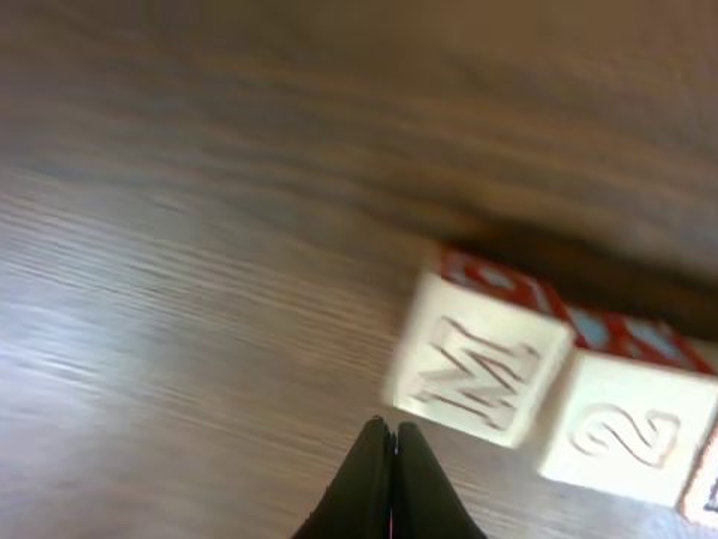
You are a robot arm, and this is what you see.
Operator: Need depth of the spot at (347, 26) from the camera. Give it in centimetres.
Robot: 11.3 centimetres
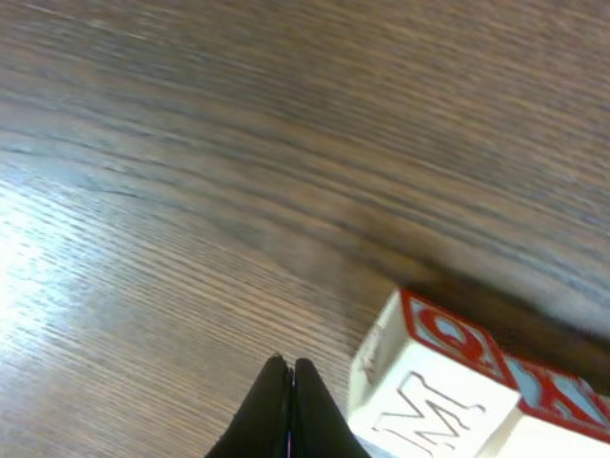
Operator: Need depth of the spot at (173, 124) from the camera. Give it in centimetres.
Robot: 12.0 centimetres
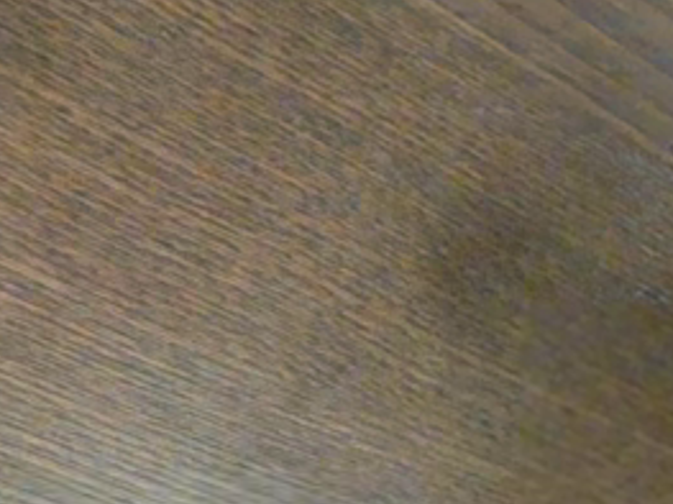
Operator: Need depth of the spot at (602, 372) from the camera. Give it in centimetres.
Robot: 18.2 centimetres
